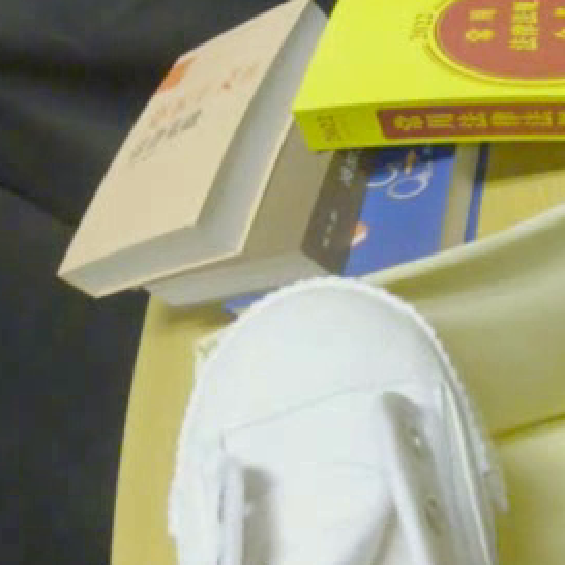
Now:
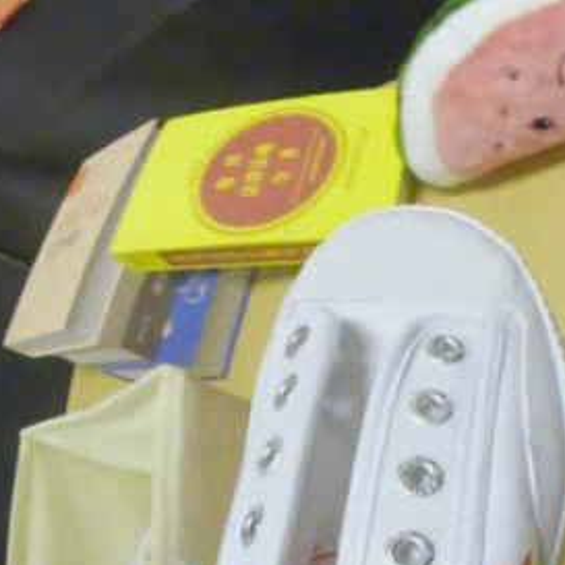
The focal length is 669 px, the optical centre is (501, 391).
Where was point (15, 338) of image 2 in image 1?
[79, 263]
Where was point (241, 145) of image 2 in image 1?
[487, 1]
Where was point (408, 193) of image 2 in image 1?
out of view
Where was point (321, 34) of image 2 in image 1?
out of view
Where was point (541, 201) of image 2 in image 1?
out of view
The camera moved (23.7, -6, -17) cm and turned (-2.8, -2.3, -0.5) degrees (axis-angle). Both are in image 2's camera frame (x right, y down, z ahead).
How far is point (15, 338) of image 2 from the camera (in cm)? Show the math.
Same point in image 1: (79, 263)
Lens distortion: too large to triangulate
Estimated depth: about 56.0 cm
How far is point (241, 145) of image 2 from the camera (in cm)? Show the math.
Same point in image 1: (487, 1)
Lens distortion: too large to triangulate
Estimated depth: about 51.8 cm
